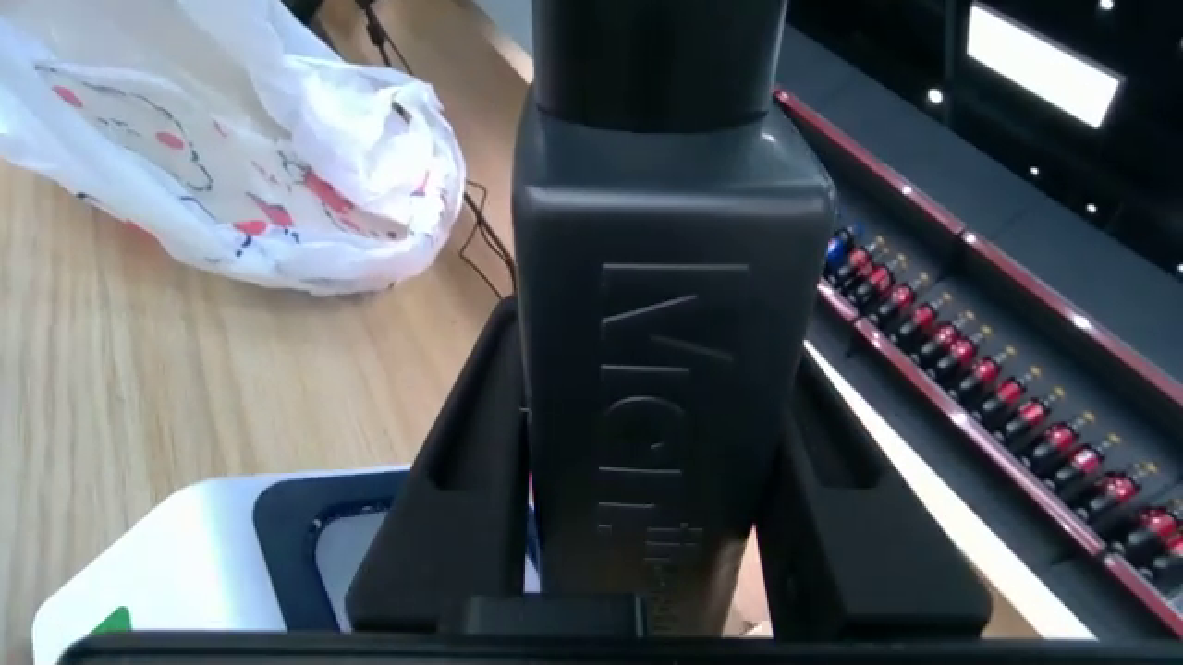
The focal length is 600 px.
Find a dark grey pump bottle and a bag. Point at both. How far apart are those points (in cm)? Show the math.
Dark grey pump bottle: at (675, 187), depth ≈ 6.3 cm
Bag: at (268, 150), depth ≈ 41.0 cm
Offset across the image ≈ 25.2 cm
Depth offset = 41.0 - 6.3 = 34.7 cm
Straight-line distance = √(offset across the image² + depth offset²) = √(25.2² + 34.7²) = 42.9 cm
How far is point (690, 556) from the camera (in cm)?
9.6
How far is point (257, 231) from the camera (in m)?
0.267
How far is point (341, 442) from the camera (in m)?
0.259
